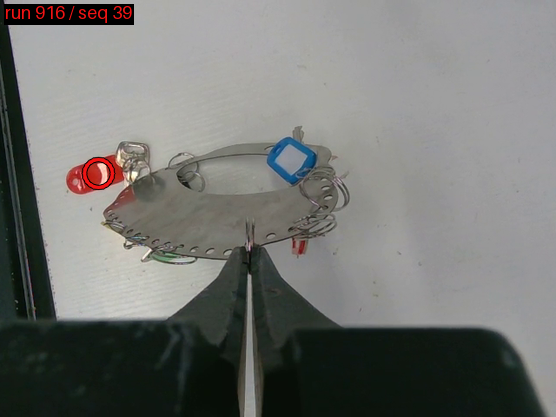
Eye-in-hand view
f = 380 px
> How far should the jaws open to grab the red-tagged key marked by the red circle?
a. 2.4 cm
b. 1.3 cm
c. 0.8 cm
a
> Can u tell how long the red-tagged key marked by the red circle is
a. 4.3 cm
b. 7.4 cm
a
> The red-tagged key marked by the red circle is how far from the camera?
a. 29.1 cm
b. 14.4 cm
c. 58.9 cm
a
